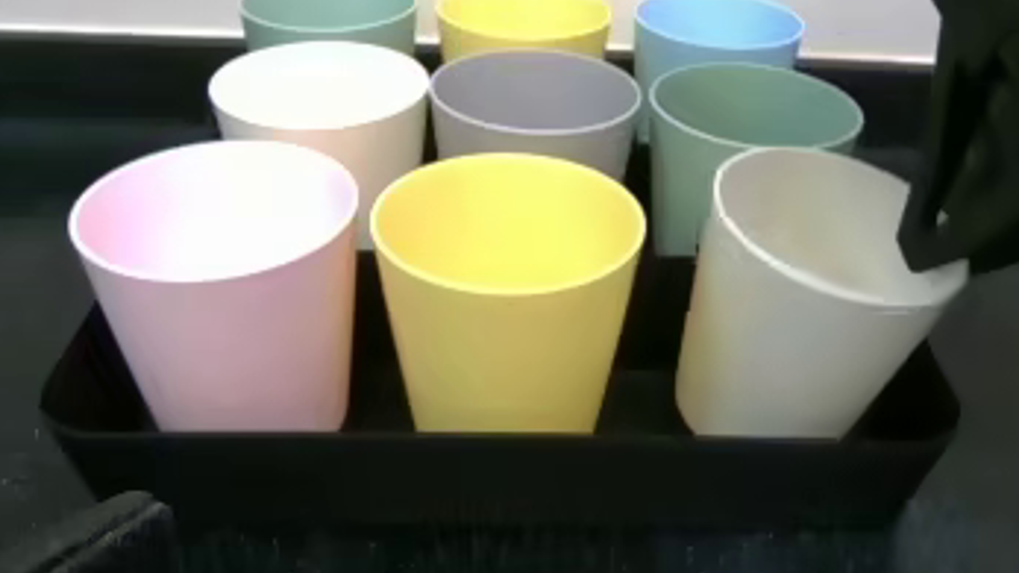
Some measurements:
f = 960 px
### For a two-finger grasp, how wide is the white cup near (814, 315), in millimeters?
63 mm

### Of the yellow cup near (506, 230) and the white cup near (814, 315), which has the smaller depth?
the white cup

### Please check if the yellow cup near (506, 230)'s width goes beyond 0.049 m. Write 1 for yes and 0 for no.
1

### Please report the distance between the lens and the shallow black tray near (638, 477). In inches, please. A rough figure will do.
11 in

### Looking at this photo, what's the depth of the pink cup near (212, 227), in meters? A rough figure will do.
0.29 m

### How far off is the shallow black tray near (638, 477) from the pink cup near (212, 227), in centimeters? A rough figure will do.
15 cm

